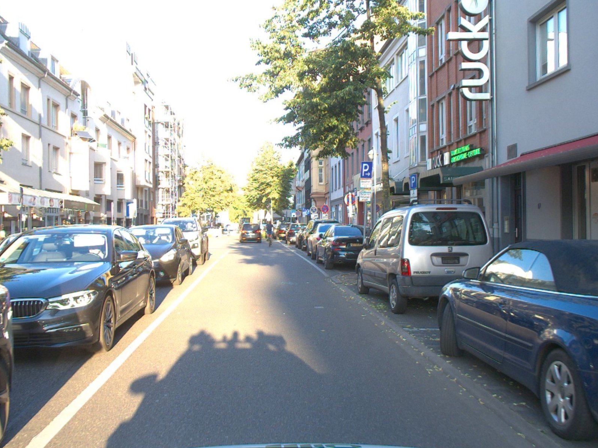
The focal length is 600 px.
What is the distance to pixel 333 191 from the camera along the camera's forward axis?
5490cm

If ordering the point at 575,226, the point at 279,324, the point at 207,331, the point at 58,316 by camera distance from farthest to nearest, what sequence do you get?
the point at 575,226 > the point at 279,324 > the point at 207,331 > the point at 58,316

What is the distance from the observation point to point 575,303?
4.57 metres

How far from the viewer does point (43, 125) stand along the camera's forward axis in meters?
36.6

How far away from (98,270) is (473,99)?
518 inches

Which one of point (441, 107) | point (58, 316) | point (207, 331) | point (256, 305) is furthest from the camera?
point (441, 107)

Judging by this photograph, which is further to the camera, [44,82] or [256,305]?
[44,82]

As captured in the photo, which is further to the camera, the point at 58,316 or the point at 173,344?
the point at 173,344

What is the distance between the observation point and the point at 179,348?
7.34m

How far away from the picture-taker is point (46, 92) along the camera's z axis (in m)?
37.1

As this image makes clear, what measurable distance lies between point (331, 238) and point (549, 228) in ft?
25.1

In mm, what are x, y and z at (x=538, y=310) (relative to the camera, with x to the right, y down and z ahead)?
(1950, 671, 4972)

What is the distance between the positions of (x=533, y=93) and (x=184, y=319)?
10.6m

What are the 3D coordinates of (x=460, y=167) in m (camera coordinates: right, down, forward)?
(4.84, -1.62, 18.24)

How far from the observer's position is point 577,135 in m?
13.1

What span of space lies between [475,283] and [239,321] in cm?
410

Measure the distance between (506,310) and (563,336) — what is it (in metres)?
1.08

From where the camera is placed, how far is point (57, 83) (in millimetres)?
38124

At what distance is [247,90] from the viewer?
16.1 metres

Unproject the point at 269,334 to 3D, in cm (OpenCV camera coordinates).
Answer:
(-41, 146, 839)

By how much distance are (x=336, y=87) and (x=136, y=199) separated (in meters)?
52.8

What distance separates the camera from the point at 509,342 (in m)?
5.44

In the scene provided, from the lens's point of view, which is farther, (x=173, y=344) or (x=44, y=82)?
(x=44, y=82)
